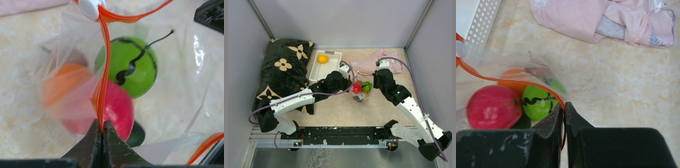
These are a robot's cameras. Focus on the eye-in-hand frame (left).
Quick check: how far is the red fruit seen at (113, 111) from the point at (122, 162)? Report lengths in cm. Leave out the unit.
11.9
How far into the scene is the red fruit seen at (113, 111), counting from the camera? Report lengths in cm. Leave out the unit.
19.3
Could you estimate how far the point at (194, 108) is from the camera? Report lengths in cm. Leave out the unit.
43.5
Which is more close to camera, the point at (25, 10) or the point at (170, 6)?
point at (25, 10)
I'm wondering how far the point at (194, 108) is from the point at (11, 13). Report lengths in cm. Leave out the unit.
40.7
